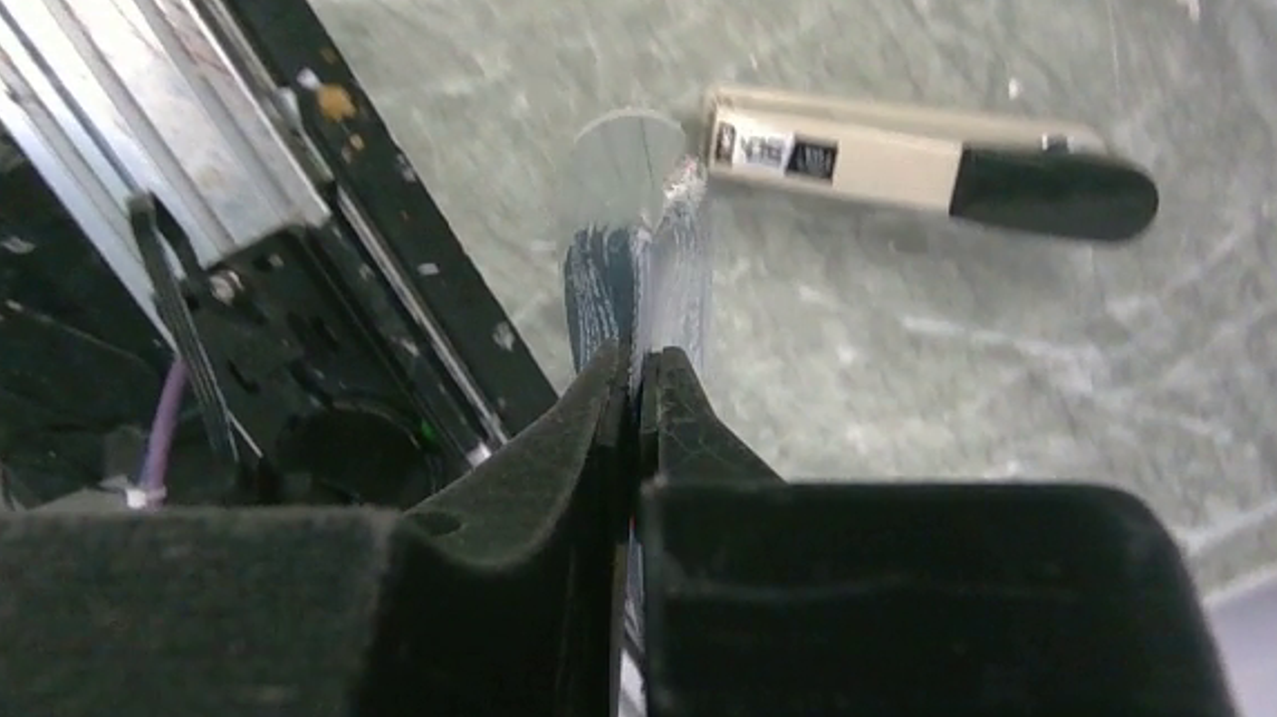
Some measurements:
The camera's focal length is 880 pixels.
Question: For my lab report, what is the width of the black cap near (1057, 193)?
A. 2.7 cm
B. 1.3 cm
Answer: A

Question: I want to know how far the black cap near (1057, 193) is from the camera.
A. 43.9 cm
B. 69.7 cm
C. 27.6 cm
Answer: C

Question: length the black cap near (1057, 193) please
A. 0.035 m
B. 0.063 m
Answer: B

